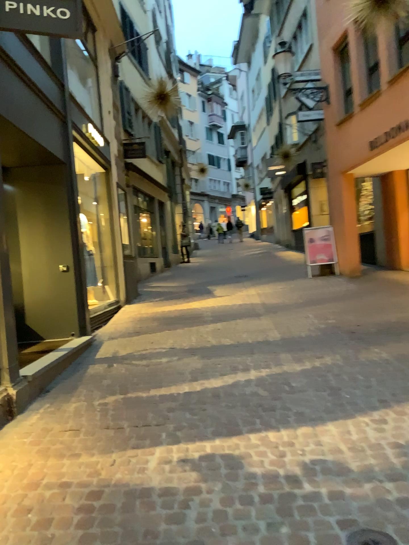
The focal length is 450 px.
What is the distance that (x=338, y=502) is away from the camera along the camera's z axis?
2098mm

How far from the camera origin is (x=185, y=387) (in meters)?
3.84

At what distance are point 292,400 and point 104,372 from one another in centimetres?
191

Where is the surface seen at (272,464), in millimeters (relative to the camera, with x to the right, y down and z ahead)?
(381, 1090, 2482)

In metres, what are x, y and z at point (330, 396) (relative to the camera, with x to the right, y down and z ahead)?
(0.95, 0.97, 3.38)

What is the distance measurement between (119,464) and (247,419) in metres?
0.94

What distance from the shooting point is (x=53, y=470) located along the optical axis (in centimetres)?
257

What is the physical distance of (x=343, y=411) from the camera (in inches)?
122

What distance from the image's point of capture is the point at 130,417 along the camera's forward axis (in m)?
3.26

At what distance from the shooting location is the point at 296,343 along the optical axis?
16.4 feet

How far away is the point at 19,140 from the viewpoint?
4.64 metres

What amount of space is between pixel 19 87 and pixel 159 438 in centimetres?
344

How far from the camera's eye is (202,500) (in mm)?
2193

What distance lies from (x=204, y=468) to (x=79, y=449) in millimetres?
850

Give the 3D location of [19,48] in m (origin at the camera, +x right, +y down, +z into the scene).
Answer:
(-1.76, -2.08, 4.30)

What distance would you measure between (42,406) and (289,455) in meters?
2.04

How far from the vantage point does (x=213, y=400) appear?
350 cm
